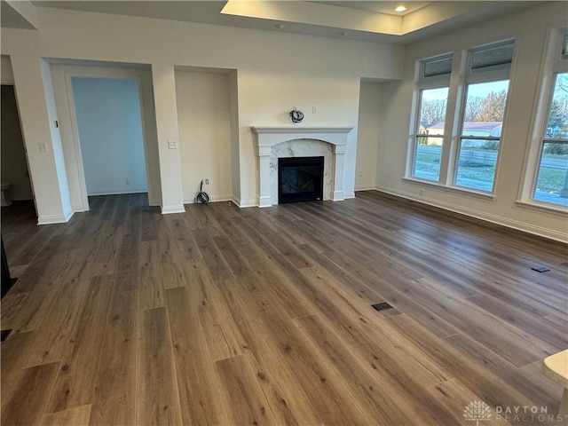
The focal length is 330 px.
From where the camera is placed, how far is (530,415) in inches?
63.8

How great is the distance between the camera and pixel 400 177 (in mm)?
6672

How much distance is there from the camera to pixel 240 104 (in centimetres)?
542

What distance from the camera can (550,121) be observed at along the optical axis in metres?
4.19

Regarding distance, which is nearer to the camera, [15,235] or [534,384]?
[534,384]

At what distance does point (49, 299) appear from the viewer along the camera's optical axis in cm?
270

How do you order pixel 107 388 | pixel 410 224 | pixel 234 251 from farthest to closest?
1. pixel 410 224
2. pixel 234 251
3. pixel 107 388

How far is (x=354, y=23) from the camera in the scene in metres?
5.29

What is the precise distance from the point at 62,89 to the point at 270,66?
324cm

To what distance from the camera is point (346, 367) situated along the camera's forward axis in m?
1.94

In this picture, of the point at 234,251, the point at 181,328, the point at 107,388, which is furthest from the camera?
the point at 234,251

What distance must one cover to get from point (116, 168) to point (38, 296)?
4.65 m

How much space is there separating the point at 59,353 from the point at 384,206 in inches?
202

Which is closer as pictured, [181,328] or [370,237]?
[181,328]

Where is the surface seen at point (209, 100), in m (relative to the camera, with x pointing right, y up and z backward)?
(-1.31, 1.98, -5.82)

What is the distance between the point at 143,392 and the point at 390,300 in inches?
74.8

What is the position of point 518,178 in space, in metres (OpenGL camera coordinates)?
(3.22, 0.47, -4.52)

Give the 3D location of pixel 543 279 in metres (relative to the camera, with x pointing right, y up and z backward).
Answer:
(2.42, -0.62, -3.08)

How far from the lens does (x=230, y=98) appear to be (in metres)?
5.88

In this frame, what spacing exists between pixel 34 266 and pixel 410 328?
3570 mm

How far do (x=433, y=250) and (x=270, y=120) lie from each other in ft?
11.2

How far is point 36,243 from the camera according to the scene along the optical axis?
3.97m
